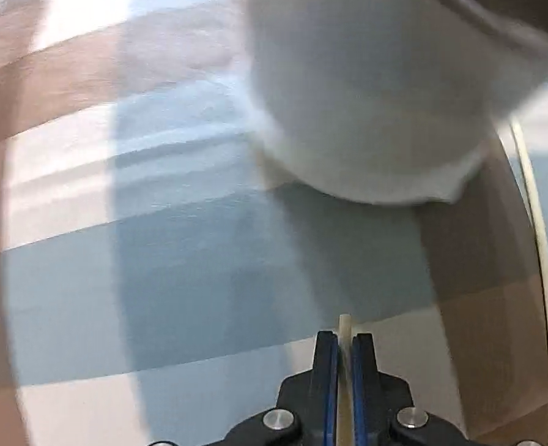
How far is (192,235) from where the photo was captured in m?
0.160

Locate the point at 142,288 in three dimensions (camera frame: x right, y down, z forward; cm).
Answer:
(-5.7, 2.7, 15.3)

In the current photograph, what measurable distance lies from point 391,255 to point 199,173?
0.093 meters

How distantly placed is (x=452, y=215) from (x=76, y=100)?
0.207 m

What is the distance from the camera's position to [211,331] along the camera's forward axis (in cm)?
14.8

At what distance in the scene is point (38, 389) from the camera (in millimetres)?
139

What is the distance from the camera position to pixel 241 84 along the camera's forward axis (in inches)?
7.19

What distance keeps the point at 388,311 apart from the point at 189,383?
0.290 ft

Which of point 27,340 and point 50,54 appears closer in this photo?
point 27,340

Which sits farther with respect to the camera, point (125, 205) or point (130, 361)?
point (125, 205)

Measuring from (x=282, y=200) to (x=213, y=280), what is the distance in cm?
4.6

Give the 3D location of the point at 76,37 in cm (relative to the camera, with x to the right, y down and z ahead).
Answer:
(-13.3, -12.0, 19.9)

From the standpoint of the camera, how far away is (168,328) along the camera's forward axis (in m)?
0.148

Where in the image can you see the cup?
[367,80]

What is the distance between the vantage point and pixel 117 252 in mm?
158

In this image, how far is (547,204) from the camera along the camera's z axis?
0.166m

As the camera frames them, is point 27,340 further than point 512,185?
No

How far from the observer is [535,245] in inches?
6.24
